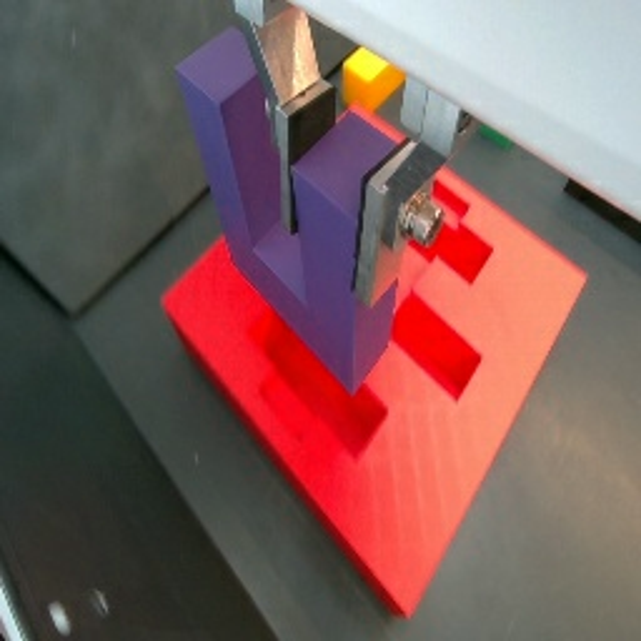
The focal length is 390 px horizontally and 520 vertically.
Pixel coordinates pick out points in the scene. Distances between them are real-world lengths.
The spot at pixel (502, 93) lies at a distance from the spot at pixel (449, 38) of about 1.2 cm.
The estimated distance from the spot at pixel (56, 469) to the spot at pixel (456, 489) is 22.5 cm.
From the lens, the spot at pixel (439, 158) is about 10.8 cm away.
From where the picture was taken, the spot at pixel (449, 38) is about 6.7 cm away.
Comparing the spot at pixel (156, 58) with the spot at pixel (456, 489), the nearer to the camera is the spot at pixel (456, 489).
